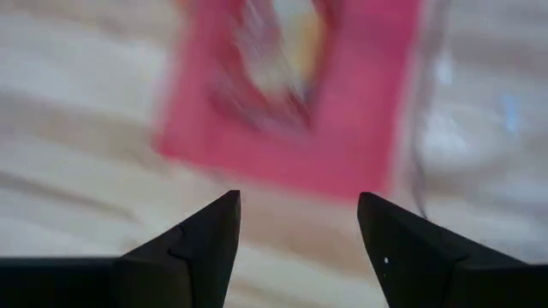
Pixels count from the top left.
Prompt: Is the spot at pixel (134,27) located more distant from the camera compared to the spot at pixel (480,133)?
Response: Yes

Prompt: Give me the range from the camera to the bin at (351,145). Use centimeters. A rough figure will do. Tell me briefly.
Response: 27 centimetres from the camera.

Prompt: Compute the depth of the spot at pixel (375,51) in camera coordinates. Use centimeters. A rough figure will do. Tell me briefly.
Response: Roughly 28 centimetres from the viewpoint.

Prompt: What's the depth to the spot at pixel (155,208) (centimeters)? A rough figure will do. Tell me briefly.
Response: 29 centimetres from the camera.

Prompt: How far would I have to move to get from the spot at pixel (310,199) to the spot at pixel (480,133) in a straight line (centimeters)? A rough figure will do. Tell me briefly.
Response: Somewhere around 17 centimetres.

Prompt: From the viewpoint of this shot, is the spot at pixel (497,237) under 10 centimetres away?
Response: No

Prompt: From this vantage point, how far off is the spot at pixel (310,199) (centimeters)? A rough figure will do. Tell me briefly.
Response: 27 centimetres from the camera.

